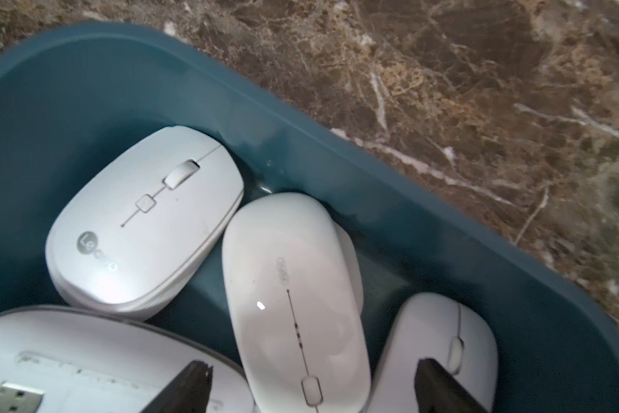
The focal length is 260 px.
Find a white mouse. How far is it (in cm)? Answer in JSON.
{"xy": [286, 274], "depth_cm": 11.3}
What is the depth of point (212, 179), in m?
0.124
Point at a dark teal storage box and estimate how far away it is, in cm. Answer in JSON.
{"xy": [92, 85], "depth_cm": 9.9}
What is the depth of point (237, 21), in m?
0.157
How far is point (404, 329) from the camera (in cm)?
12.7
